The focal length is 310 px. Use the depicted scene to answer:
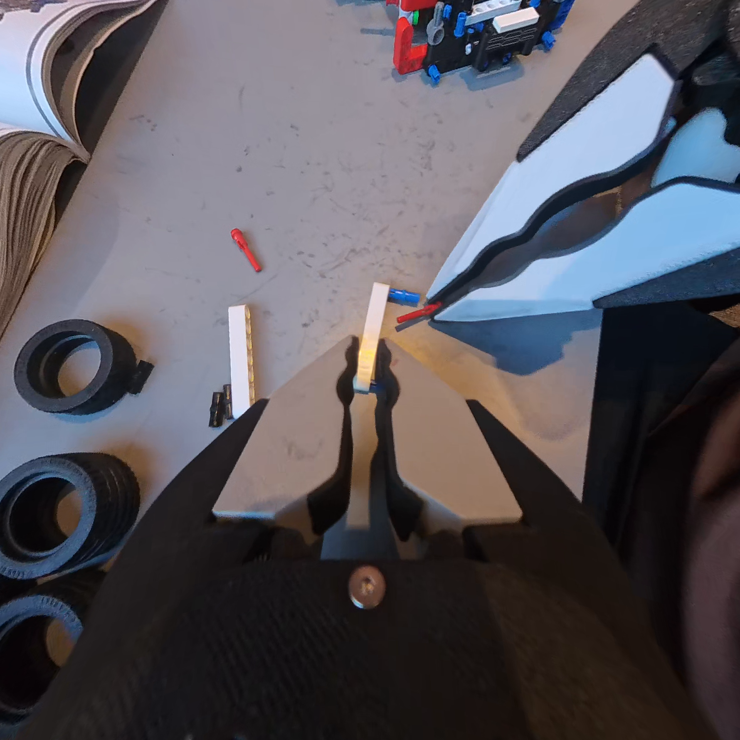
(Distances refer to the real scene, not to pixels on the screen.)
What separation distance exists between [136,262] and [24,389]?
7.6cm

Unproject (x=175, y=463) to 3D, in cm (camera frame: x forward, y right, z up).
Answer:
(14.0, -8.8, -4.2)

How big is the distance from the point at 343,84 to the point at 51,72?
6.12 inches

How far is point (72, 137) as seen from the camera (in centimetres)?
16.5

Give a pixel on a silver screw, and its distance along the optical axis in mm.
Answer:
(366, 587), 52 mm

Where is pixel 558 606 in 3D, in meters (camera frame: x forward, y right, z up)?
(0.048, 0.029, -0.037)

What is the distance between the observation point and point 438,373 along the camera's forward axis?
15.2 cm

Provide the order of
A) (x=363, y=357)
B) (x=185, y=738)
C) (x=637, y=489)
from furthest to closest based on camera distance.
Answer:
(x=637, y=489), (x=363, y=357), (x=185, y=738)

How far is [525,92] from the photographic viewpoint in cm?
19.5

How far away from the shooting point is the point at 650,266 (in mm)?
101

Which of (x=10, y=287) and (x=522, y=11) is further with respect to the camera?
(x=522, y=11)

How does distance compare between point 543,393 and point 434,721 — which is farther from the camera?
point 543,393

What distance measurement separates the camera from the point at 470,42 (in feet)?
0.607

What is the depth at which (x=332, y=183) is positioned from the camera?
0.581 ft

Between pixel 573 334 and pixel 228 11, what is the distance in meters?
0.300

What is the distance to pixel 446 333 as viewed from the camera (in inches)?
6.19

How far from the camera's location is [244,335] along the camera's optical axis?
148mm

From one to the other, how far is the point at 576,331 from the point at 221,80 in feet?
0.840
